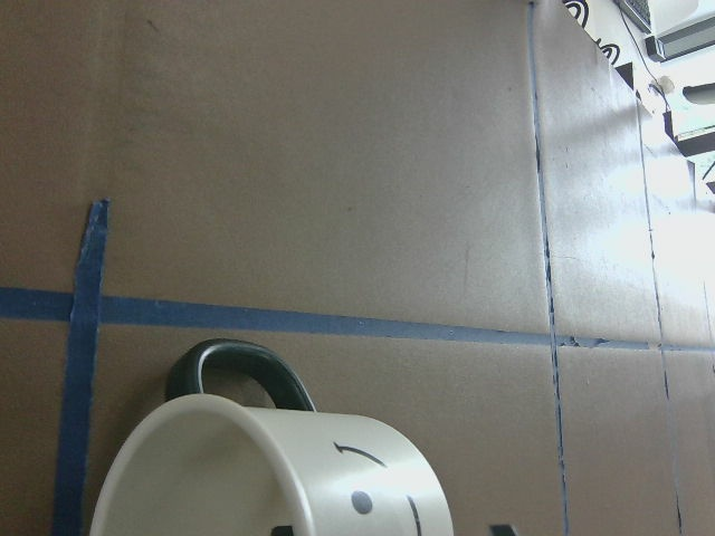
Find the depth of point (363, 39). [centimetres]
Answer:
32.1 cm
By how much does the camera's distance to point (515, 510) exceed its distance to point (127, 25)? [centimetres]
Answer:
17.8 cm
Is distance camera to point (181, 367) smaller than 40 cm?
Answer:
yep
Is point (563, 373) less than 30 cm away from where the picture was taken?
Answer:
nope
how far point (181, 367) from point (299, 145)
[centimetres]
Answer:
13.1 cm
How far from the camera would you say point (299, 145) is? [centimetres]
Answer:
27.0 cm
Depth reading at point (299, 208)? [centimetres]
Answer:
26.5 cm
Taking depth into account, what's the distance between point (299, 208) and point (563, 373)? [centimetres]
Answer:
33.4 cm
